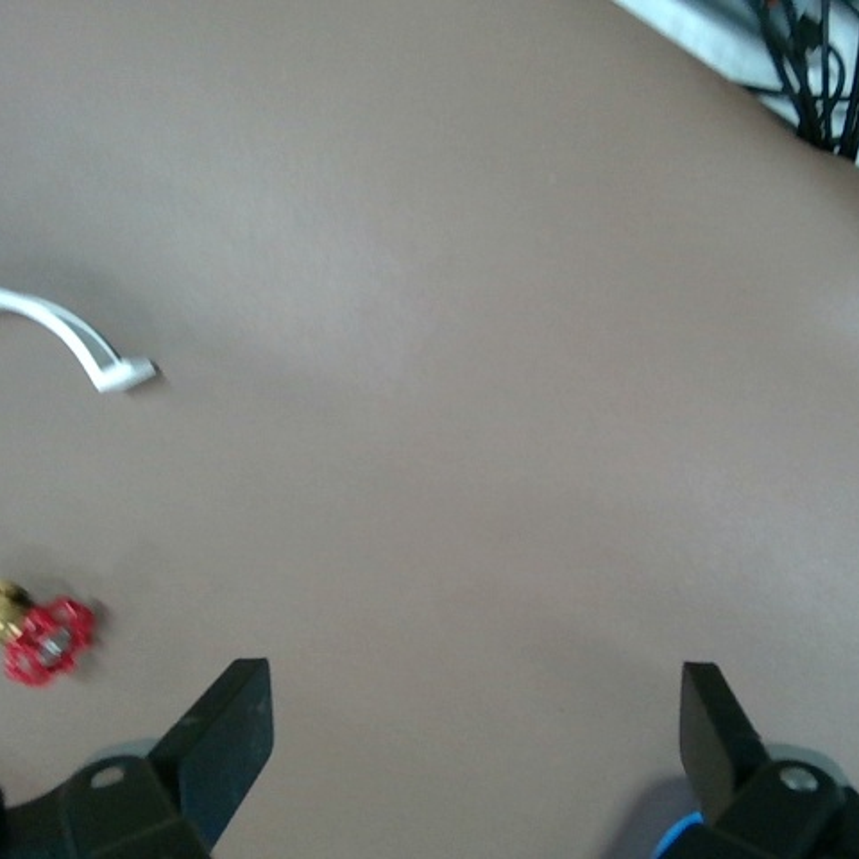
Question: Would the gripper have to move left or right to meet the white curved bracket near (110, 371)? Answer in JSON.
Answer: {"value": "left"}

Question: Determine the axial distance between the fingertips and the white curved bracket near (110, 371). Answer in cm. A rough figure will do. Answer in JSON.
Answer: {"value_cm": 25}

